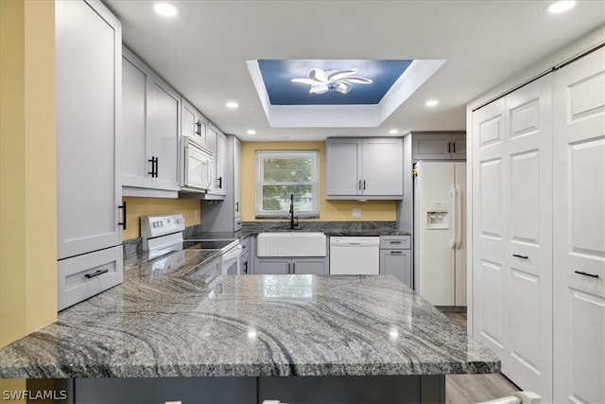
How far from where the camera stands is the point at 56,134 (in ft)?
3.41

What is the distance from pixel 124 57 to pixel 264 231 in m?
3.01

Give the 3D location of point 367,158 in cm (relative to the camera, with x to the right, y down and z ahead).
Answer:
(90, -61, 428)

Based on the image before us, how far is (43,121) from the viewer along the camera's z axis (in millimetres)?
978

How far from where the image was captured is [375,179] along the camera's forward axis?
14.1 feet

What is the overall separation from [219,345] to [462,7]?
1.69 meters

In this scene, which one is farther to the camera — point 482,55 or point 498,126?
point 498,126

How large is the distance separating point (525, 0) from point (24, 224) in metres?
2.10

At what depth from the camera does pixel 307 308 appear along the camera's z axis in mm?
1150

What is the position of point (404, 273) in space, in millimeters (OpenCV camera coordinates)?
(1363, 963, 4109)

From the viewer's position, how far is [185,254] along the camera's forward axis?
94.7 inches

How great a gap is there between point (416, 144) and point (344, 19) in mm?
2844

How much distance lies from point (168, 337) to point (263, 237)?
3227mm

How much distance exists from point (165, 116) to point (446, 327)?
213 cm

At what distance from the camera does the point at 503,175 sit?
2293 millimetres

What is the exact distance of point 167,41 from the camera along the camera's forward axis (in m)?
1.67

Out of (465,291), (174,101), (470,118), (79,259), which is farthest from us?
(465,291)

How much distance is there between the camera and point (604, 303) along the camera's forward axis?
4.99 feet

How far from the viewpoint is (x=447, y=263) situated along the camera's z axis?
146 inches

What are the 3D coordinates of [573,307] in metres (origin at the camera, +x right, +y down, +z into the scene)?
(1.50, 0.58, 1.70)

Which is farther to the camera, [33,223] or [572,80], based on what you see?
[572,80]

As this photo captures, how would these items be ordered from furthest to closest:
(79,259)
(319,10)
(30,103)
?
1. (319,10)
2. (79,259)
3. (30,103)

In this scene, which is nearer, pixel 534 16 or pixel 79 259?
pixel 79 259
